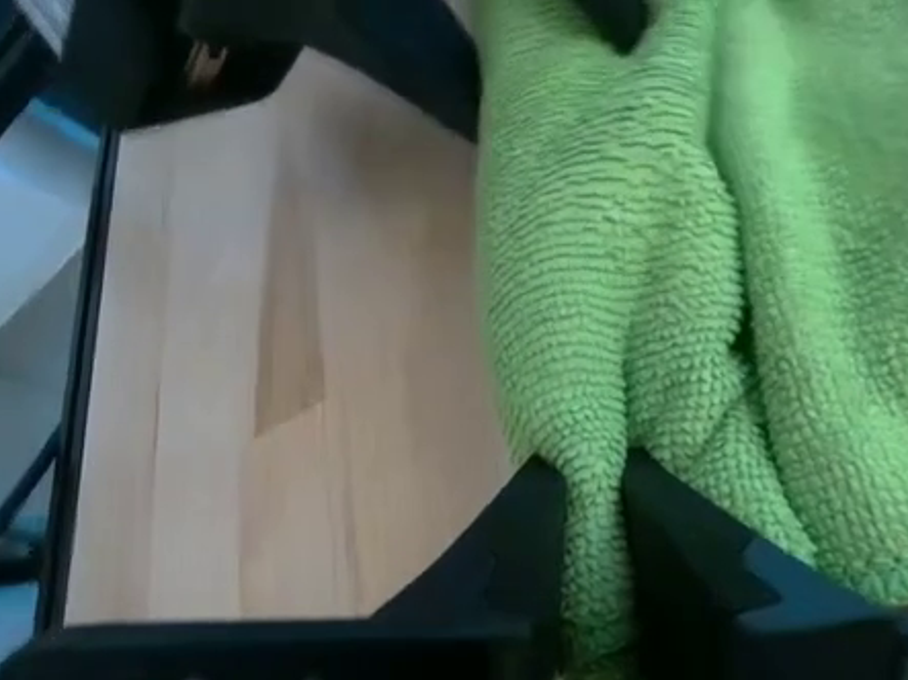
Q1. Am I, at my fingertips, closer than 9 centimeters to the green towel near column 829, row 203? True or false?
A1. True

